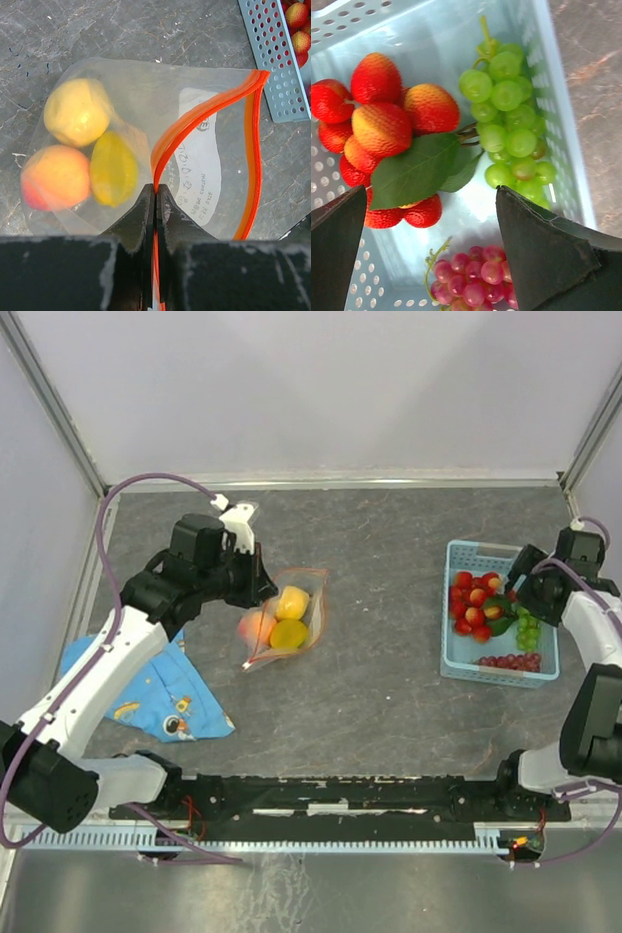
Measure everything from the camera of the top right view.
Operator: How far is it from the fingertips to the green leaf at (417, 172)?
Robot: 0.025 m
